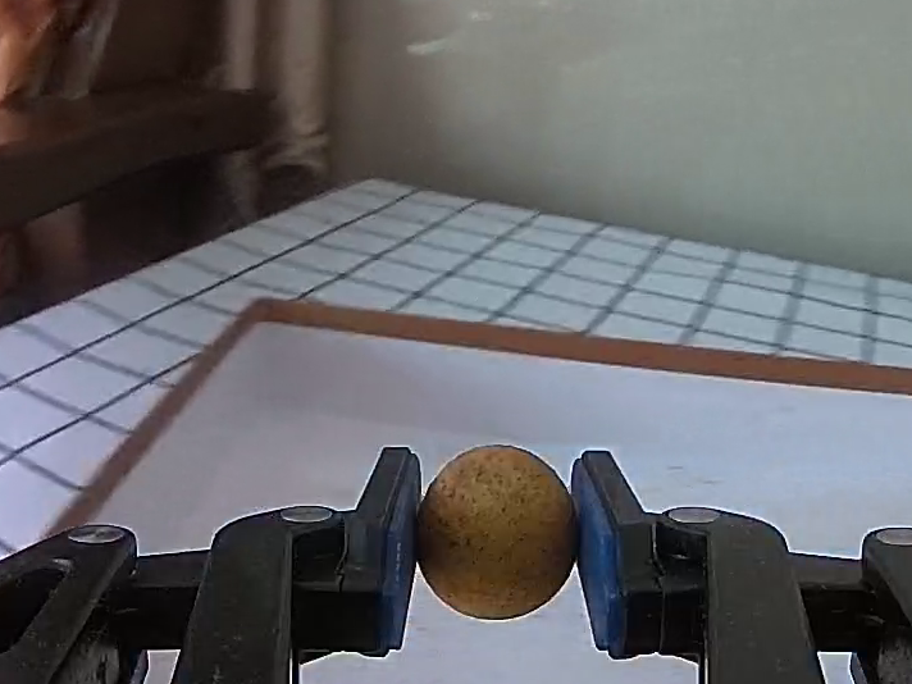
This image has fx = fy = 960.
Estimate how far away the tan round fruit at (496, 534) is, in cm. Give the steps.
Real span: about 2.3 cm
Opposite edges: (496, 446), (496, 619)
Span in the image = 619 - 446 = 173 px
Distance = focal length * real span / span in the image = 960 * 2.3 / 173 = 12.8 cm
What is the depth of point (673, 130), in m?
0.687
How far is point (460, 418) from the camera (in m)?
0.364
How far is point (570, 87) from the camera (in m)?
0.710
